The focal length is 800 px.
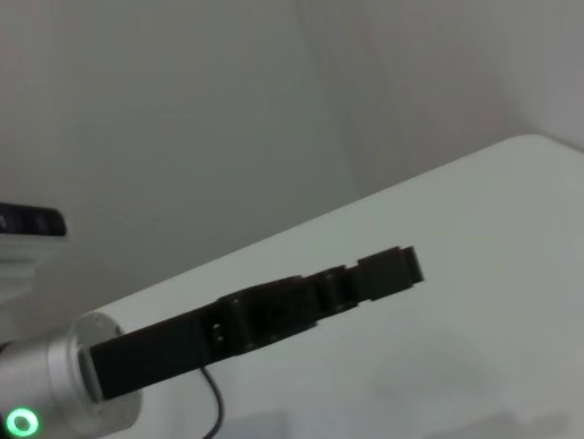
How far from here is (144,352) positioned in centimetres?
34.4

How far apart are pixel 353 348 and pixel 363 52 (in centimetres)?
46.7

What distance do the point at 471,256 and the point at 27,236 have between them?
0.348 metres

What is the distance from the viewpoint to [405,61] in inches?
35.03

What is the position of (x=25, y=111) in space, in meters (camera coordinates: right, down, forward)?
(-0.288, -0.117, 0.892)

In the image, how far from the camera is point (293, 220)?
101.2cm

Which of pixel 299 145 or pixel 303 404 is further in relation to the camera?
pixel 299 145

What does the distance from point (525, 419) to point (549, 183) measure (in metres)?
0.287

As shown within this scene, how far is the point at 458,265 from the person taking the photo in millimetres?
620

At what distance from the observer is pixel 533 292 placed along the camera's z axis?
21.92 inches

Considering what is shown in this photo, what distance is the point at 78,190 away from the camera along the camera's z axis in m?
0.941

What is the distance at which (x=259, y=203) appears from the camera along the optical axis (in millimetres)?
996

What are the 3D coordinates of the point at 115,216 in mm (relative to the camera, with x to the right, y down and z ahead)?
(-209, -3, 966)

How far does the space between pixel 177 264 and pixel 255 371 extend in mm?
437

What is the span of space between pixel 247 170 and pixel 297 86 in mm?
119

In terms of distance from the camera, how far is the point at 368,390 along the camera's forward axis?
1.728ft

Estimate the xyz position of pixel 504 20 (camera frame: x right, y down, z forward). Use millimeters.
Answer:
(195, -183, 726)

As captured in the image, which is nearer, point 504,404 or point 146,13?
point 504,404

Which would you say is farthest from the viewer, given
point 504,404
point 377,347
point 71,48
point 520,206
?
point 71,48

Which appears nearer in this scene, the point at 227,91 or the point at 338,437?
the point at 338,437

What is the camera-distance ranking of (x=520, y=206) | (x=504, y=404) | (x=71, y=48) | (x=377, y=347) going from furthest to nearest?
(x=71, y=48), (x=520, y=206), (x=377, y=347), (x=504, y=404)

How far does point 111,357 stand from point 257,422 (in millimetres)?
211

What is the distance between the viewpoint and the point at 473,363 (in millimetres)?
513
